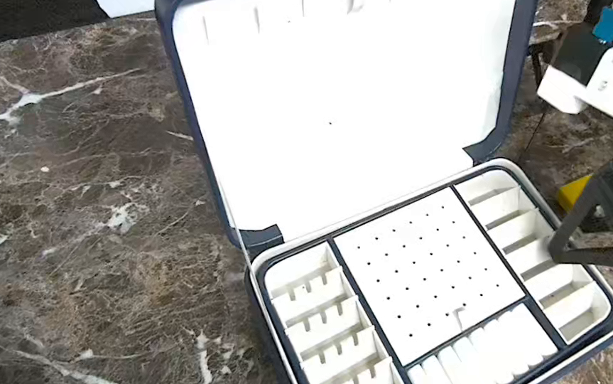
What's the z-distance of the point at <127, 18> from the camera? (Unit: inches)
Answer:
23 inches.
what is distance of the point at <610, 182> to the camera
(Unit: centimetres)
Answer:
Estimated at 26 centimetres.
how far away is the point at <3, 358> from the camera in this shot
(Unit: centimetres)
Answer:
It's about 38 centimetres away.
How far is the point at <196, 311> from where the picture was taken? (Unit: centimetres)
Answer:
I'd estimate 39 centimetres.
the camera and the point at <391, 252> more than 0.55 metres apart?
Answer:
no
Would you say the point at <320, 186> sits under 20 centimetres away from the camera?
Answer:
no
